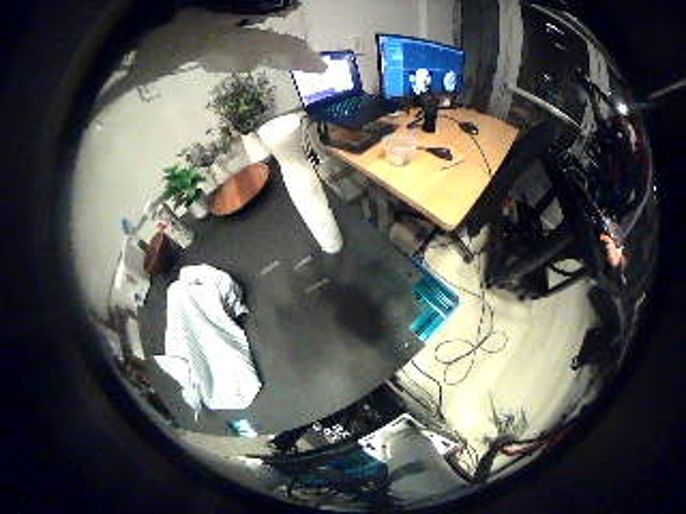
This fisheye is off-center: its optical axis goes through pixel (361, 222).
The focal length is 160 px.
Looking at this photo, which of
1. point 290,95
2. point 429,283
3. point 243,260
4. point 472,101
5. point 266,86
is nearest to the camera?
point 429,283

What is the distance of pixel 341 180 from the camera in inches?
45.80

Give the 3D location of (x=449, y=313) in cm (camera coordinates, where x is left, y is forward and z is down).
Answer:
(-16.4, 25.5, 18.5)

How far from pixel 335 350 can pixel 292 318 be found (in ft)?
0.335

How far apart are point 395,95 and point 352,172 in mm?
604

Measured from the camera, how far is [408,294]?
27.9 cm

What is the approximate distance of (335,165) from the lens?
1010mm

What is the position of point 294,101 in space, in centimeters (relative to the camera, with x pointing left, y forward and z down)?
(33.2, 63.0, -55.8)

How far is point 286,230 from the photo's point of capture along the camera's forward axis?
0.396 metres

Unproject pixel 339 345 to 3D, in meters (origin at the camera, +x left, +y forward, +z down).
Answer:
(0.041, 0.229, 0.223)

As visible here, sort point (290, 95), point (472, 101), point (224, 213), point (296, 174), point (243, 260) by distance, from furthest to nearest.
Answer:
point (472, 101), point (290, 95), point (224, 213), point (243, 260), point (296, 174)

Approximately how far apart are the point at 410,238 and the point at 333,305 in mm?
1034

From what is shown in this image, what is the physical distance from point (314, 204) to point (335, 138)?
59.1 centimetres

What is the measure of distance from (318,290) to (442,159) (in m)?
0.592

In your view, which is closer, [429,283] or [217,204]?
[429,283]

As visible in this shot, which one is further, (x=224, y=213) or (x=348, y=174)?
(x=348, y=174)

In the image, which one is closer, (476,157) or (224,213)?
(224,213)

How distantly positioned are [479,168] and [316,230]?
1.997ft

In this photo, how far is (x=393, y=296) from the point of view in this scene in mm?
279

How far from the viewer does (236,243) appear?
14.95 inches

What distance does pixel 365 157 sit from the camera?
23.18 inches

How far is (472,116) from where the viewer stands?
0.900m

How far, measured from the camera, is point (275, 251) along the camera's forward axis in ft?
1.171
